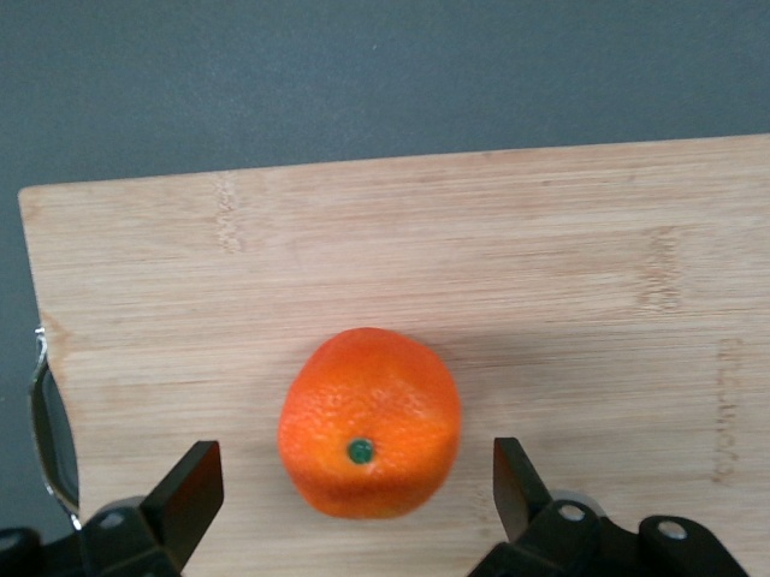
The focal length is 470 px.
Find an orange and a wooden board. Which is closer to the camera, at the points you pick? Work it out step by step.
Orange: at (369, 423), depth ≈ 15.6 cm
Wooden board: at (578, 266), depth ≈ 19.6 cm
Comparison: 15.6 < 19.6
Closer to the camera: orange
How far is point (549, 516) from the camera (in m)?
0.10
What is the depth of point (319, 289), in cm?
20.2
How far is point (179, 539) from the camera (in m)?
0.12
